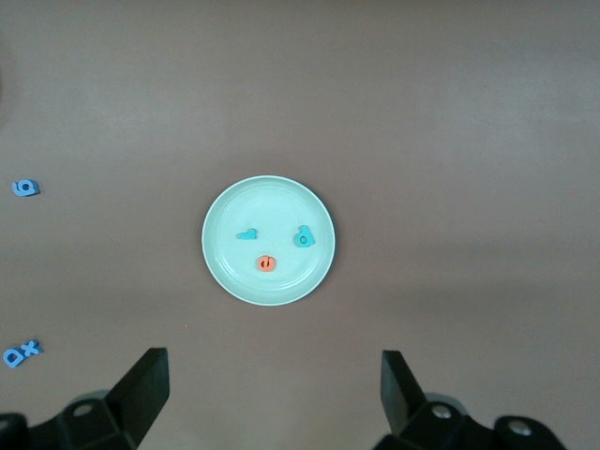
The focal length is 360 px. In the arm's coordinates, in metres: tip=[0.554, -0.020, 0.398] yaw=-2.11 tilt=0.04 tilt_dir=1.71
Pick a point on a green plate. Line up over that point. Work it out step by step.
Green plate: at (280, 201)
Going straight down, the gripper lands at: (301, 229)
Offset right in the image ≈ -0.029 m
Offset up in the image ≈ 0.043 m
Image right, in the arm's axes = (cos(yaw), sin(yaw)) = (cos(-2.11), sin(-2.11)) = (-0.513, -0.858)
Image up, in the arm's axes = (-sin(yaw), cos(yaw)) = (0.858, -0.513)
Move = offset right * image right + offset up * image up = -0.029 * (-0.513, -0.858) + 0.043 * (0.858, -0.513) = (0.052, 0.003) m
New position = tip + move = (0.554, -0.020) + (0.052, 0.003) = (0.606, -0.017) m
Distance to move = sqrt(0.052^2 + 0.003^2) = 0.052 m
Lined up before the move (within 0.02 m)? 0.052 >= 0.02, so no
